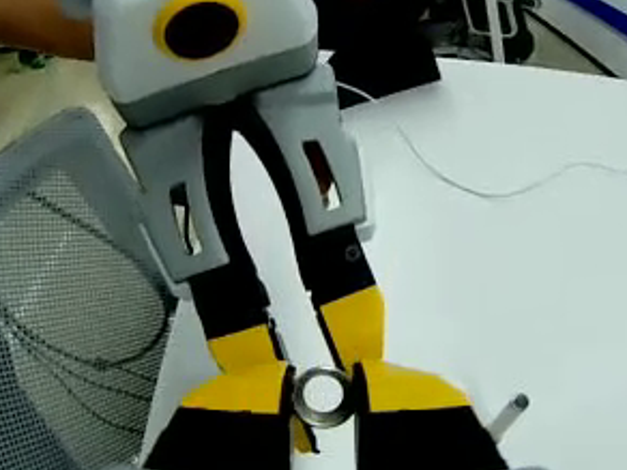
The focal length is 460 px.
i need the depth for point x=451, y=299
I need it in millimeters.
365 mm
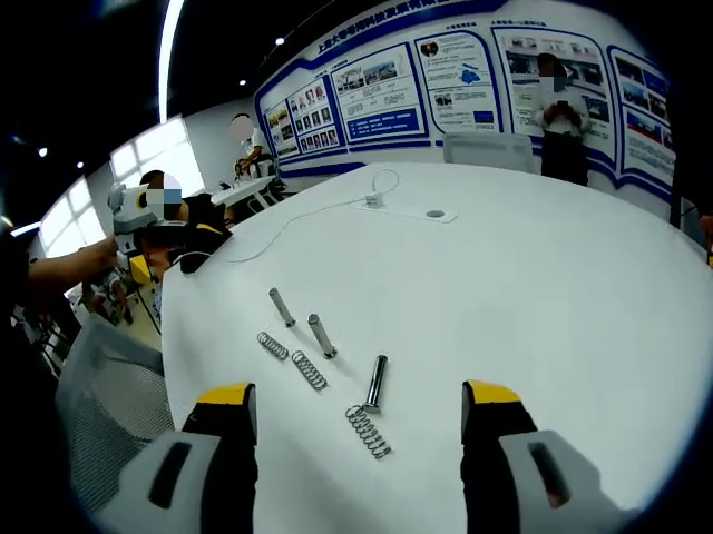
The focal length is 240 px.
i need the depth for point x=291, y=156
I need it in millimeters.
3755 mm
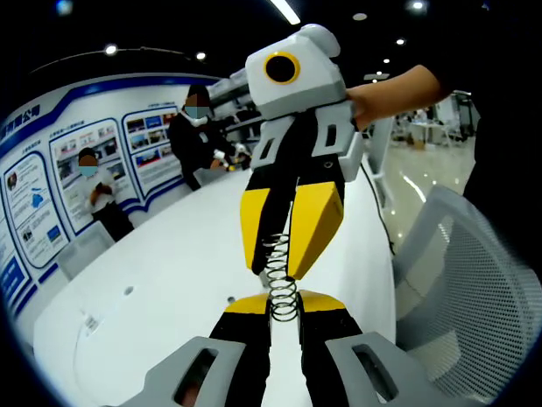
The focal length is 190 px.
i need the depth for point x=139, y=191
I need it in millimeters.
1851 mm
